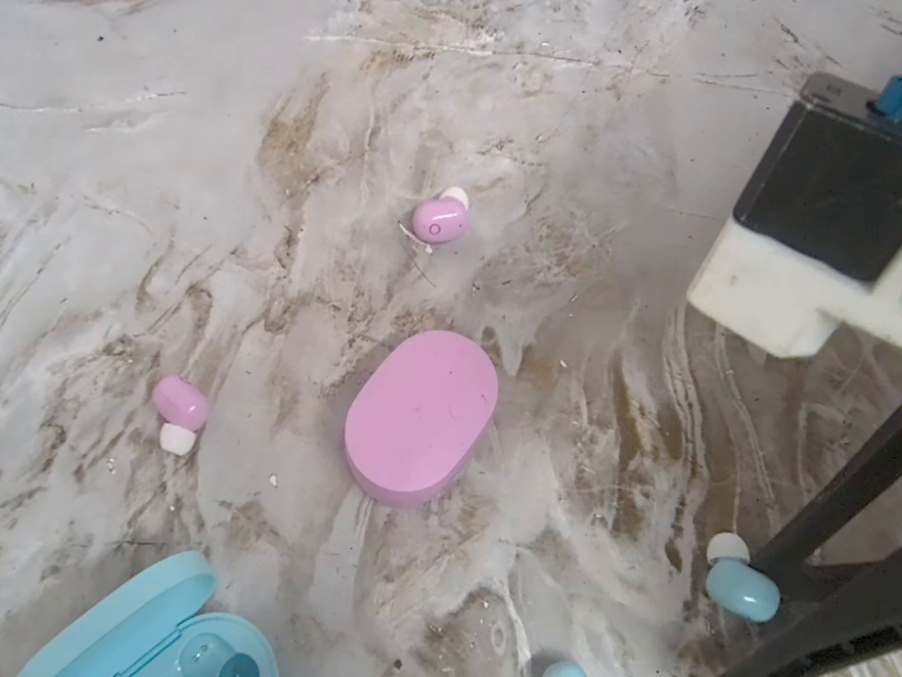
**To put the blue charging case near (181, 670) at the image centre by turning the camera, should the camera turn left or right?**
left

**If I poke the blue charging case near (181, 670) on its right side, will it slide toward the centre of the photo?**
no

